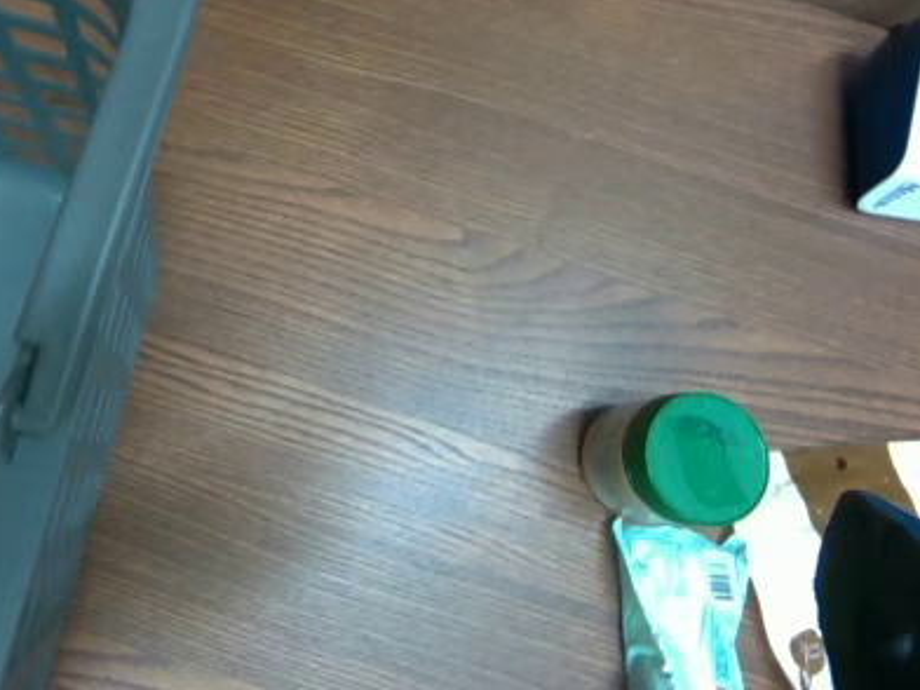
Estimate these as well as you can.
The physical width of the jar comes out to 6.1 cm.
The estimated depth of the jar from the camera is 37.6 cm.
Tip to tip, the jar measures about 9.7 cm.
